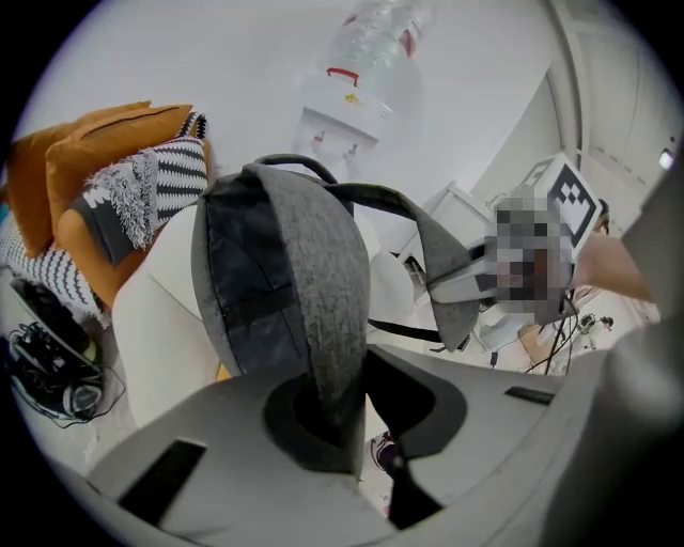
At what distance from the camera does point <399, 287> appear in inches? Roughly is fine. 21 inches
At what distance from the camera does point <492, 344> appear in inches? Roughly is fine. 41 inches
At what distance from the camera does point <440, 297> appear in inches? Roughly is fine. 6 inches
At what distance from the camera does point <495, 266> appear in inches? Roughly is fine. 4 inches
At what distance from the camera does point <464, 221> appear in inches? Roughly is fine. 34 inches
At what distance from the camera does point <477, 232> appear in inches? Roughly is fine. 31 inches
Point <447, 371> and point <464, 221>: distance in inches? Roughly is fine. 43 inches
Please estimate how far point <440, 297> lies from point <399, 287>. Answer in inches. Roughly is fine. 15 inches
